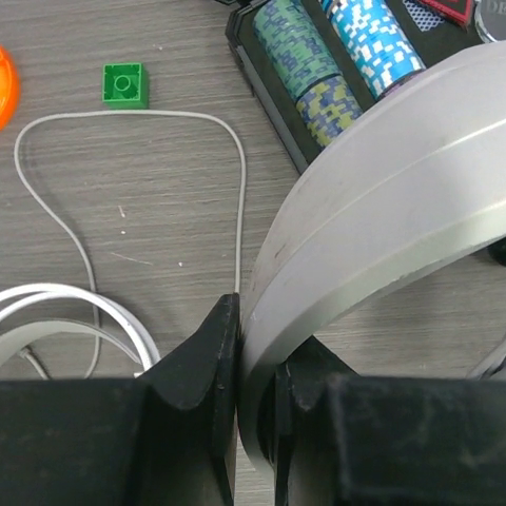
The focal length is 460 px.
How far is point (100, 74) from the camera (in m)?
0.391
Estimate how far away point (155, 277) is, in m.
0.374
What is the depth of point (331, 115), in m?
0.306
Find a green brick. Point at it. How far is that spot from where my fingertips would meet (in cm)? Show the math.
Where the fingertips would meet: pixel (253, 310), depth ≈ 14.9 cm
Green brick: pixel (125, 84), depth ≈ 37.6 cm
Ahead = object depth - fingertip depth = 37.6 - 14.9 = 22.7 cm
Right of the fingertips ≈ -10.9 cm
Down from the fingertips ≈ -15.9 cm
Straight-line distance = √(ahead² + right² + down²) = √(22.7² + (-10.9)² + (-15.9)²) = 29.8 cm
